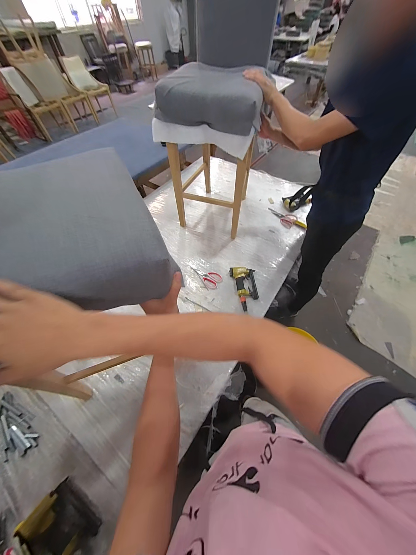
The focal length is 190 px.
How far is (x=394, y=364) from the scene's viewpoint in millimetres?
1387

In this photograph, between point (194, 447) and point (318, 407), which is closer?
point (318, 407)

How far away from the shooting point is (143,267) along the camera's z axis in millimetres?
301

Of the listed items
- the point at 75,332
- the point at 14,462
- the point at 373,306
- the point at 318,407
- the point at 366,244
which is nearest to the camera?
the point at 318,407

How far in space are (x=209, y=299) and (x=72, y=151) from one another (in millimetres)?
1530

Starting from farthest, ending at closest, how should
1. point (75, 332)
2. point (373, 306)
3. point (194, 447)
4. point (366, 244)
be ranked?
point (366, 244) > point (373, 306) > point (194, 447) > point (75, 332)

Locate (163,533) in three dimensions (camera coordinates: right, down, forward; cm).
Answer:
(-6.1, 34.9, 26.5)

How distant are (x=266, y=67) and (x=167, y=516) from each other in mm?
1422

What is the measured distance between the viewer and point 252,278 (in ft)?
3.477

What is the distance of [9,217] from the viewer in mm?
334

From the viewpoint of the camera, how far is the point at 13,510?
595 millimetres

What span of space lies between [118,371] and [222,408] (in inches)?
28.80

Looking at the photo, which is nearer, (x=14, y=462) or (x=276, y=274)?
(x=14, y=462)

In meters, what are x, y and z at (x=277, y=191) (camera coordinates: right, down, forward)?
(0.525, -0.643, 1.463)

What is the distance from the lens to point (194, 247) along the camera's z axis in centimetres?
121.3

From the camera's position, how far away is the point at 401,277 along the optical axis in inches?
69.70

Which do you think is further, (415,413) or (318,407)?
(318,407)

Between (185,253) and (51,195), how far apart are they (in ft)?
2.742

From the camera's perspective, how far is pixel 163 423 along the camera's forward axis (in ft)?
1.094

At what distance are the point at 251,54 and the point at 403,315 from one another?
2.021 m

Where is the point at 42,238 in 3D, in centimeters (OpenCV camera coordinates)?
(-25.5, -6.0, 29.9)

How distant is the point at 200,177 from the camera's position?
172.7 cm

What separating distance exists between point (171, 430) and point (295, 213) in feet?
4.570
